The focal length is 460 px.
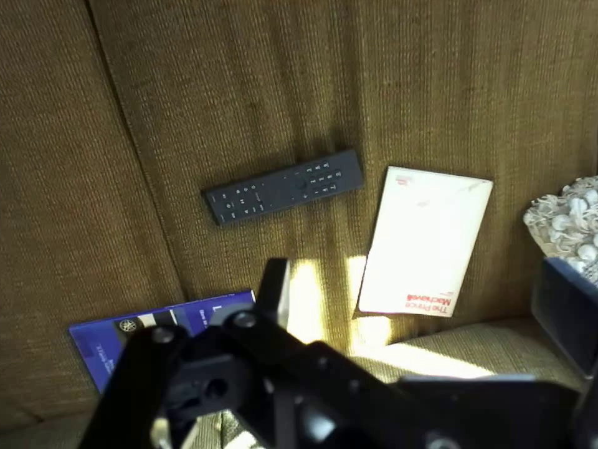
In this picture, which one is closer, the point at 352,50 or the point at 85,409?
the point at 352,50

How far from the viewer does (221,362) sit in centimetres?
11.2

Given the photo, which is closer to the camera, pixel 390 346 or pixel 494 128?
pixel 494 128

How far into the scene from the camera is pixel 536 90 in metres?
0.483

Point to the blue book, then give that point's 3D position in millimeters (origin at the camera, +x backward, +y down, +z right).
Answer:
(116,333), at (-577, 135, -225)

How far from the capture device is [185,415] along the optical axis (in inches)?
4.43

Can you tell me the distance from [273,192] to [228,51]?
0.488 feet

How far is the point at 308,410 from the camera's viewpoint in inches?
3.59

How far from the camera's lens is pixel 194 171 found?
20.03 inches

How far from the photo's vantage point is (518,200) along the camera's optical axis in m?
0.531

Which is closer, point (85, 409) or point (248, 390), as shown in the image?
point (248, 390)

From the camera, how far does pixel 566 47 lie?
46.8 centimetres

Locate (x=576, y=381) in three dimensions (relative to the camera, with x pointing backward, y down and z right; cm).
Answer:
(-48.4, 17.2, 30.4)

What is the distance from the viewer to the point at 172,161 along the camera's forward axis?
0.502m

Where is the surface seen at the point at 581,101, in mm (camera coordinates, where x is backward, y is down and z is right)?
(-493, -136, 314)

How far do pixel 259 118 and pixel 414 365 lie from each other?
1.136 ft

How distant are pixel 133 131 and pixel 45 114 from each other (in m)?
0.085

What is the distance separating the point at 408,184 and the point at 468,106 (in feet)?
0.342
